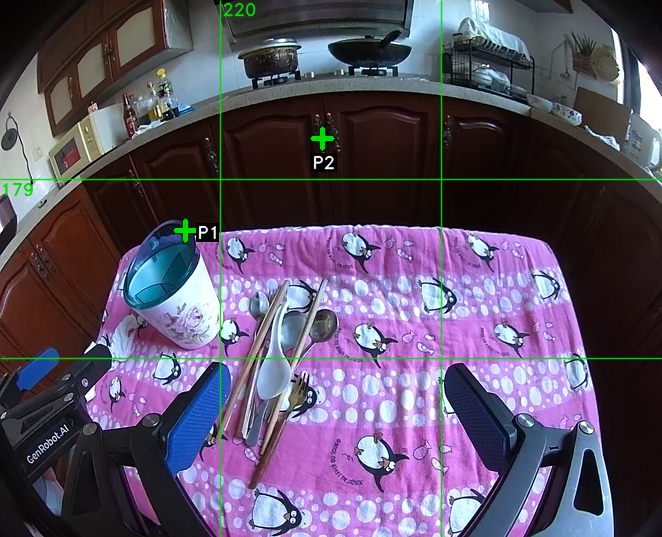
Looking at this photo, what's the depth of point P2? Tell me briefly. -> The depth is 29.2 inches.
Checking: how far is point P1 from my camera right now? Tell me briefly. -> That's 10.8 inches.
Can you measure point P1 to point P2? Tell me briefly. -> About 25.9 inches, straight-line.
